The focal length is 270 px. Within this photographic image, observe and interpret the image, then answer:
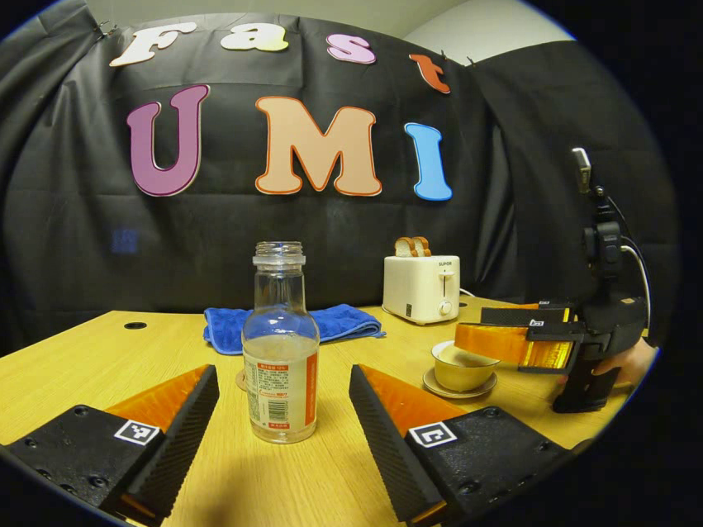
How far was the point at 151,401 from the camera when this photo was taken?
8.0 centimetres

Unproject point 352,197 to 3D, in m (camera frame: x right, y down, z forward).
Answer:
(0.007, -0.185, 0.634)

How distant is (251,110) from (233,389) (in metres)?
0.68

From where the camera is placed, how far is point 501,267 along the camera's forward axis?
830 mm

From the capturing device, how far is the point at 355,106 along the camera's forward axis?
2.033 feet

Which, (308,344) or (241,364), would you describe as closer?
(308,344)

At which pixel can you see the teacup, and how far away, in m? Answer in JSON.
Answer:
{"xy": [460, 370], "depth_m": 0.240}

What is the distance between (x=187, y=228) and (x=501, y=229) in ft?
3.15

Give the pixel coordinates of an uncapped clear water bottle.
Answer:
(279, 349)

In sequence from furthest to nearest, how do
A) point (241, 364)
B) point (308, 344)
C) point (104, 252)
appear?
1. point (104, 252)
2. point (241, 364)
3. point (308, 344)

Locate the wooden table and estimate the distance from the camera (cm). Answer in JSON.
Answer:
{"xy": [90, 366], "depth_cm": 20.7}

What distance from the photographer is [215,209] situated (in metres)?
0.53

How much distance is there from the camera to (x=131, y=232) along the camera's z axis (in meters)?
0.46

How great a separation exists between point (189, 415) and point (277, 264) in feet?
0.41

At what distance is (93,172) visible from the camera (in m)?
0.40

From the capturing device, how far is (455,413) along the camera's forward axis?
97mm

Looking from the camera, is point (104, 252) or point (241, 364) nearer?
point (241, 364)

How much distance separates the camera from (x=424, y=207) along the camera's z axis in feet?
2.31

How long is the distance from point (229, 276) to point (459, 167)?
2.500 ft

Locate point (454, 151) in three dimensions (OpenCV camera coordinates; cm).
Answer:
(35.5, -39.3, 74.0)
